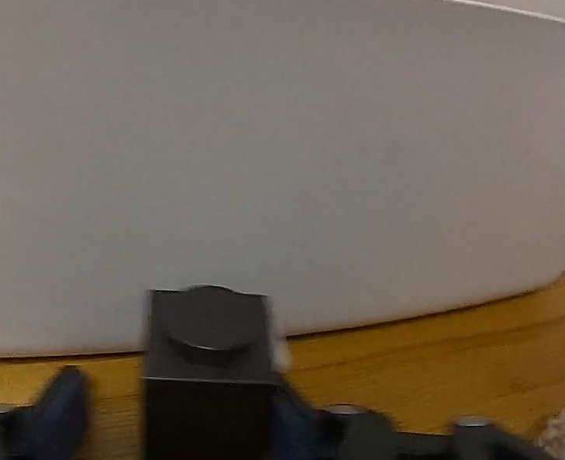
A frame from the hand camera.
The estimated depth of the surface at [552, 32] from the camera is 14 centimeters.
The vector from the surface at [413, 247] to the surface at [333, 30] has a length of 8 centimeters.
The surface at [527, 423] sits 18 centimeters from the camera.
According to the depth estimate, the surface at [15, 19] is 10 centimeters from the camera.
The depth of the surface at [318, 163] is 14 centimeters.
